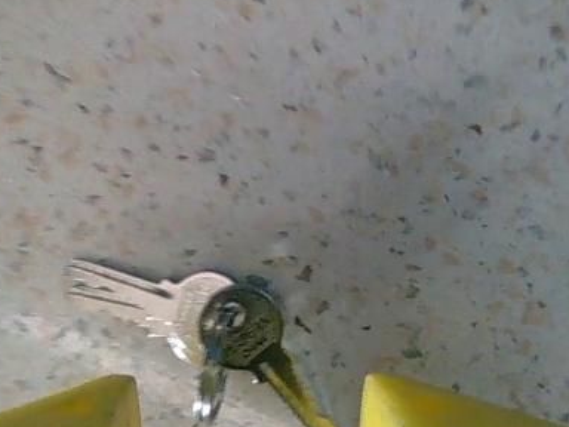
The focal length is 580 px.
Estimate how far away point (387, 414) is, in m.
0.077
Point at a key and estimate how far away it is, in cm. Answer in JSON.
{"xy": [165, 307], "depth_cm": 12.0}
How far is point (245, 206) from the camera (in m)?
0.114
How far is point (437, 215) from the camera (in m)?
0.104
